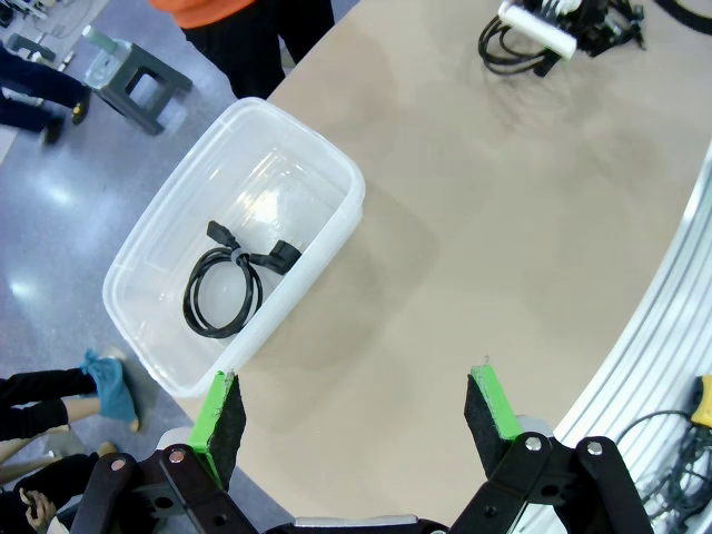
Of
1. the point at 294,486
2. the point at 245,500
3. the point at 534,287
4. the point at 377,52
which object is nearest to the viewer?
the point at 534,287

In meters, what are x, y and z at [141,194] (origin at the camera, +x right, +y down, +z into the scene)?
(-1.003, -0.377, 1.697)

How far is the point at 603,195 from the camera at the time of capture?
449mm

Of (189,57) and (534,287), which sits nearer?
(534,287)

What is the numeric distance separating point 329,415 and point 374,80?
0.47 metres

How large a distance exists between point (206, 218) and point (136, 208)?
143.9 cm

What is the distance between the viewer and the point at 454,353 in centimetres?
46.7

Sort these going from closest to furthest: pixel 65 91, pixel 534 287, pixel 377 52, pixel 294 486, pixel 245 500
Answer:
pixel 534 287 → pixel 294 486 → pixel 377 52 → pixel 245 500 → pixel 65 91

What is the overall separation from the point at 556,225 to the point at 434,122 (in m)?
0.21

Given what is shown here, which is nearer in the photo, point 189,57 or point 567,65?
point 567,65

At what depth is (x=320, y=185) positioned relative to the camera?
0.53 metres

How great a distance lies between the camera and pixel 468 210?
486 mm

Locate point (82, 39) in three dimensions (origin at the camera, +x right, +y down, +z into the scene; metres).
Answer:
(-1.977, -1.707, 2.090)

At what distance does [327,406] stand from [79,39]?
3.19 meters

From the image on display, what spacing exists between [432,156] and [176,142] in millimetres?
1575

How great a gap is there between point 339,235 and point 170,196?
0.22 meters

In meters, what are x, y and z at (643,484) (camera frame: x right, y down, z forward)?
(0.497, 0.362, 0.497)

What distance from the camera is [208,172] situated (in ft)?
1.61

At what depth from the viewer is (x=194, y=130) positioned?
1.68m

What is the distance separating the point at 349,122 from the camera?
54.0 cm

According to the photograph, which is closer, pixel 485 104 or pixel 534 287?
pixel 534 287

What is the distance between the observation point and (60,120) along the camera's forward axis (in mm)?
1976

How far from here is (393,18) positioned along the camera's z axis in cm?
55.2
